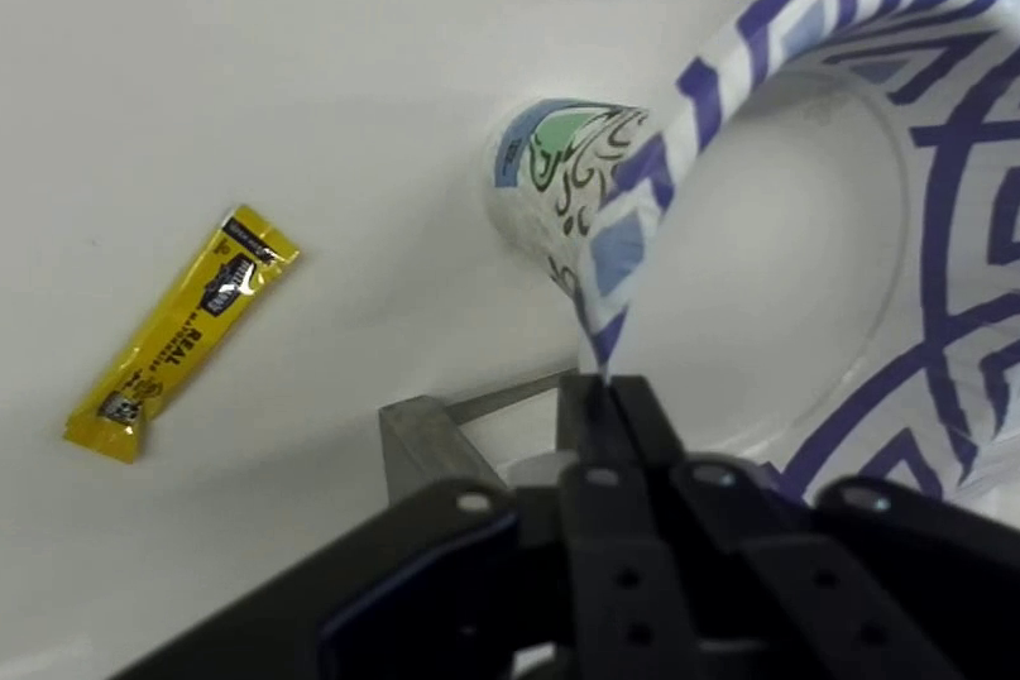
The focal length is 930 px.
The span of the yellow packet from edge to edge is 3 centimetres.
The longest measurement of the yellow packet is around 11 centimetres.
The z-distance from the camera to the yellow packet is 35 centimetres.
